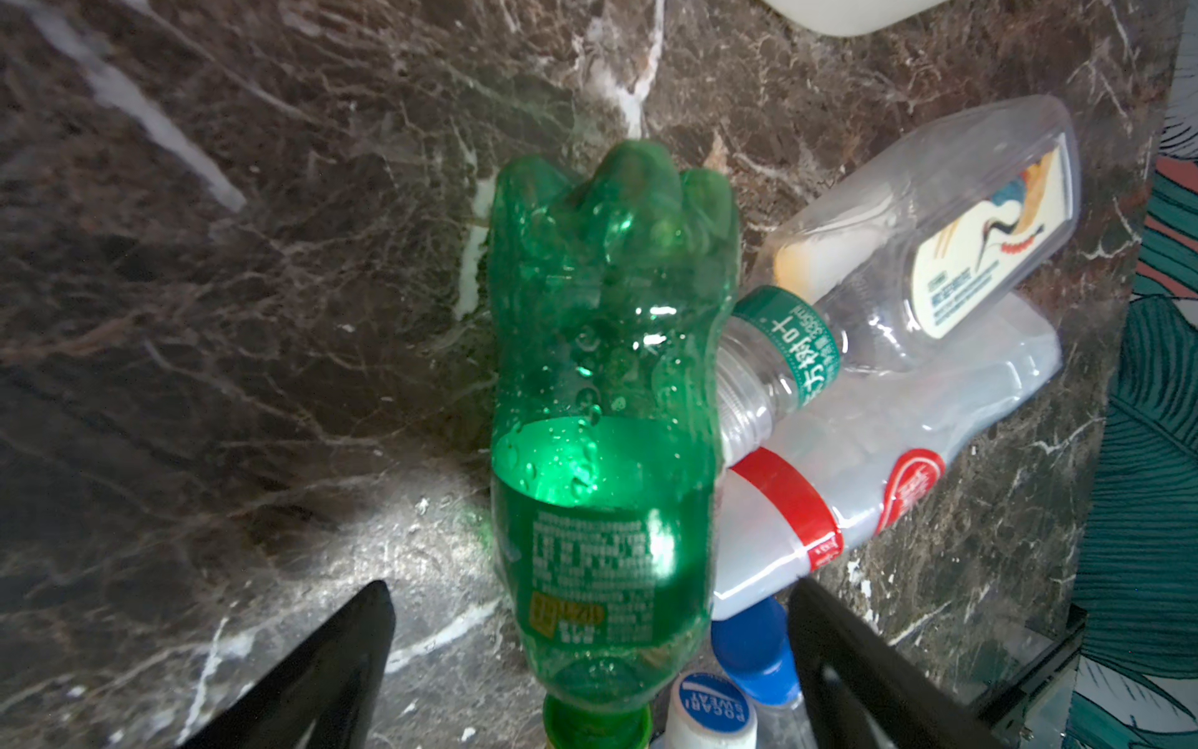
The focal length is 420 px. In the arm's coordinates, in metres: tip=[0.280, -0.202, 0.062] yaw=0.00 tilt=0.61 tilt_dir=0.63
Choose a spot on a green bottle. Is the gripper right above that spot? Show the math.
Green bottle: at (613, 269)
Where the gripper would land: (583, 605)
Gap right in the picture: about 0.006 m
Gap up in the picture: about 0.069 m
Picture right, in the arm's axes = (cos(yaw), sin(yaw)) = (cos(0.00), sin(0.00)) = (1.000, 0.000)
Picture up, in the arm's axes = (-sin(yaw), cos(yaw)) = (0.000, 1.000)
Move = gap right * picture right + gap up * picture up = 0.006 * (1.000, 0.000) + 0.069 * (0.000, 1.000) = (0.006, 0.069) m
New position = tip + move = (0.280, -0.202) + (0.006, 0.069) = (0.286, -0.133) m
Length of the move = sqrt(0.006^2 + 0.069^2) = 0.069 m
Lined up (within 0.02 m)? 0.069 >= 0.02, so no
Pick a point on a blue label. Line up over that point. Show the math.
Blue label: at (713, 700)
Where the gripper would land: (583, 605)
Gap right in the picture: about 0.064 m
Gap up in the picture: about -0.069 m
Picture right, in the arm's axes = (cos(yaw), sin(yaw)) = (cos(0.00), sin(0.00)) = (1.000, 0.000)
Picture up, in the arm's axes = (-sin(yaw), cos(yaw)) = (0.000, 1.000)
Move = gap right * picture right + gap up * picture up = 0.064 * (1.000, 0.000) + (-0.069) * (0.000, 1.000) = (0.064, -0.069) m
New position = tip + move = (0.280, -0.202) + (0.064, -0.069) = (0.344, -0.271) m
Length of the move = sqrt(0.064^2 + (-0.069)^2) = 0.094 m
Lined up before the move (within 0.02 m)? 0.094 >= 0.02, so no
